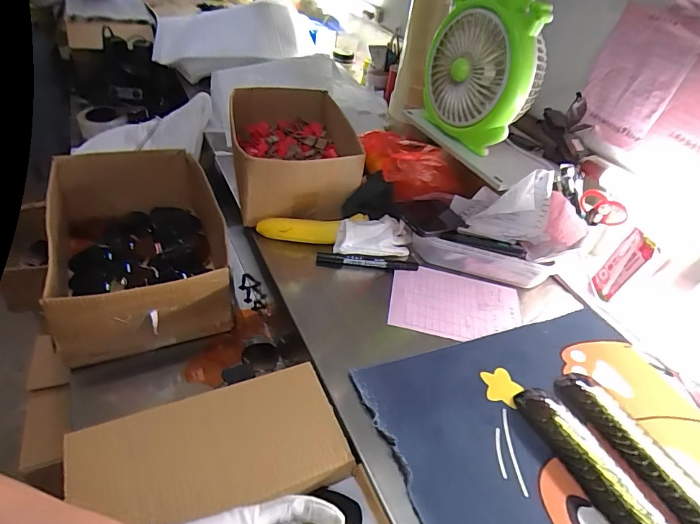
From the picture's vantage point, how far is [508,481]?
45.9 cm

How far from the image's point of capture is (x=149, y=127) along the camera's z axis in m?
1.097

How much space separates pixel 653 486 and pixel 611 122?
1.815 ft

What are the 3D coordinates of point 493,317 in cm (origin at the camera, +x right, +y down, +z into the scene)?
(22.1, 8.5, 65.4)

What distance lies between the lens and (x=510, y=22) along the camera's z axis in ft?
2.165

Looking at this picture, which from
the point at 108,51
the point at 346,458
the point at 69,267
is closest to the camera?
the point at 346,458

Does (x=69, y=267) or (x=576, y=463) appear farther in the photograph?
(x=69, y=267)

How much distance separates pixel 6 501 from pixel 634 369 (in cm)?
71.7

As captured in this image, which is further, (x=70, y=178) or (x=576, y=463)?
(x=70, y=178)

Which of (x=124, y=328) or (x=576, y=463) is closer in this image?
(x=576, y=463)

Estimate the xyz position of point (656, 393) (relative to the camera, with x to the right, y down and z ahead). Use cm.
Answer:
(41.5, 17.8, 57.5)

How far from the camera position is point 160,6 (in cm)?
161.4

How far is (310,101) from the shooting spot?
0.914m

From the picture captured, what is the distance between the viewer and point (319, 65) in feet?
3.818

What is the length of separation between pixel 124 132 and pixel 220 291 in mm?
724

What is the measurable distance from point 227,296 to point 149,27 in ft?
4.359

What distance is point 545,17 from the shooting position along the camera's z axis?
1.923 ft

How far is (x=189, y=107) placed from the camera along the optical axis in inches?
40.95

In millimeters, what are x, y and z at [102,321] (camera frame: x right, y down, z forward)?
(-344, 83, 591)

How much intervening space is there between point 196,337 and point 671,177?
782mm

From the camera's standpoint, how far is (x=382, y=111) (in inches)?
46.04

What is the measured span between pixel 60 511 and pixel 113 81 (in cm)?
135.4

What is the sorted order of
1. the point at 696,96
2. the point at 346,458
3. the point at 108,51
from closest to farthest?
the point at 346,458, the point at 696,96, the point at 108,51
